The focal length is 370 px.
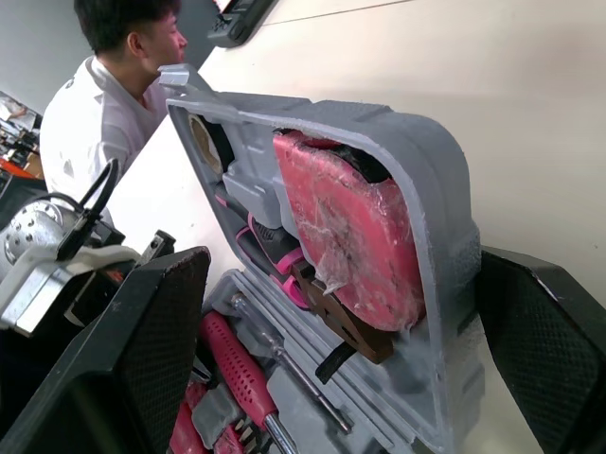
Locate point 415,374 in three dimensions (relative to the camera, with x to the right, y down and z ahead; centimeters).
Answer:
(3.9, 5.0, 12.8)

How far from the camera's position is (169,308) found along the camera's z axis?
0.072 meters

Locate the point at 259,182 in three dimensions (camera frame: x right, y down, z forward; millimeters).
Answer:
(-20, -21, 167)

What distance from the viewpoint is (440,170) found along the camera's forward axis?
69 millimetres

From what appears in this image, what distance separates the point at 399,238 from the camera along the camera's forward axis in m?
0.076

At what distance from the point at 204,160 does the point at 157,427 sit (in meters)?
0.172

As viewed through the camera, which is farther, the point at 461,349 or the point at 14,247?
the point at 14,247

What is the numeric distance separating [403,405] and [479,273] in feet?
0.271

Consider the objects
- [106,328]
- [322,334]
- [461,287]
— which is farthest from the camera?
[322,334]

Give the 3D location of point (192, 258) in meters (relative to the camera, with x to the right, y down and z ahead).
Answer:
(-0.026, 0.007, 0.088)

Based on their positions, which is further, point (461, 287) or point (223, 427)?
point (223, 427)

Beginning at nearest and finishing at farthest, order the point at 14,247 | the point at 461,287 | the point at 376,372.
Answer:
the point at 461,287
the point at 376,372
the point at 14,247

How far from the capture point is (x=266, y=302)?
0.241 meters

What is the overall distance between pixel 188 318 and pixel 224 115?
0.077 meters

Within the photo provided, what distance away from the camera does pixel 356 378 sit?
169 millimetres

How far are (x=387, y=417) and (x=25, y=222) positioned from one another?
1.002 feet

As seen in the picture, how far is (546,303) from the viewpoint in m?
0.065

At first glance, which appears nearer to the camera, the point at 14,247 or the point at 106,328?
the point at 106,328

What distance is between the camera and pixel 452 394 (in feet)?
0.315

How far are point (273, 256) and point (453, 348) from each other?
0.323ft

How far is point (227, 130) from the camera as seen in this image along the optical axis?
0.575 ft

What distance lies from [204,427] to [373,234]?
0.197 meters

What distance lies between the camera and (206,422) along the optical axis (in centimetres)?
22.3
